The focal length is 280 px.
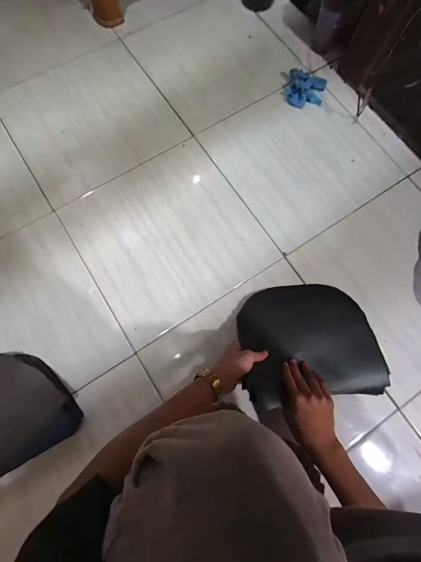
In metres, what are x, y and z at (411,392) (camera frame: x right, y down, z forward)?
(0.428, 0.237, 0.587)

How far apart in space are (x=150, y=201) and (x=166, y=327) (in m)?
0.309

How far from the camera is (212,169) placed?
0.697m

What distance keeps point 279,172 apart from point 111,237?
447 mm

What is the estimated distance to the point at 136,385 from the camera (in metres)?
0.578

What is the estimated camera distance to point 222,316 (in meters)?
0.613

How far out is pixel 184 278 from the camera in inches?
24.99

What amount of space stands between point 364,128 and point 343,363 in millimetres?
633

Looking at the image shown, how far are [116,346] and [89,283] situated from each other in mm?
156

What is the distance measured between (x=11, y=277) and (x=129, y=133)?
45.5 centimetres

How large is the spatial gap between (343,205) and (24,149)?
818 millimetres

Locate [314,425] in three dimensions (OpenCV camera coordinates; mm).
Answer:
(175, 244, 464)

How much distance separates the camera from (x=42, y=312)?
608 millimetres

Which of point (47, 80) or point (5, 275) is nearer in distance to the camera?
point (5, 275)

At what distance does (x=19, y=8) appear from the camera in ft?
2.677

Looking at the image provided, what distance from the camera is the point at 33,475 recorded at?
535 mm

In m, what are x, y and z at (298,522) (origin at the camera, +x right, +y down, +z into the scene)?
(0.051, 0.141, 0.161)

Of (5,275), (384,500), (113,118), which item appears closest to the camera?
(384,500)

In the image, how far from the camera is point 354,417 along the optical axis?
0.584 m

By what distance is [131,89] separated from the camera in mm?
752

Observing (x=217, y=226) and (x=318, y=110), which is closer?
(x=217, y=226)

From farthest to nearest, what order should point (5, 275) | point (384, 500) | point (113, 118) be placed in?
point (113, 118)
point (5, 275)
point (384, 500)

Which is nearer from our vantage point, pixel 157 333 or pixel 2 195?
pixel 157 333
